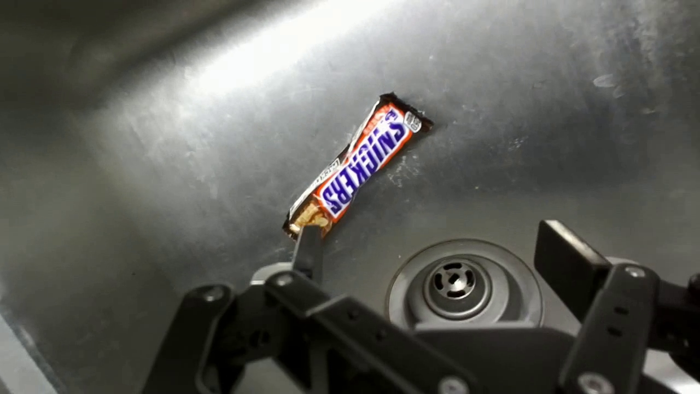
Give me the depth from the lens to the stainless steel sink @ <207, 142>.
27.7 cm
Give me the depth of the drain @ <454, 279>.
31.6 cm
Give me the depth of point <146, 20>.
24.3 cm
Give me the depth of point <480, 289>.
31.6 cm
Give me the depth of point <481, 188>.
27.4 cm
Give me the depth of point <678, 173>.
25.8 cm
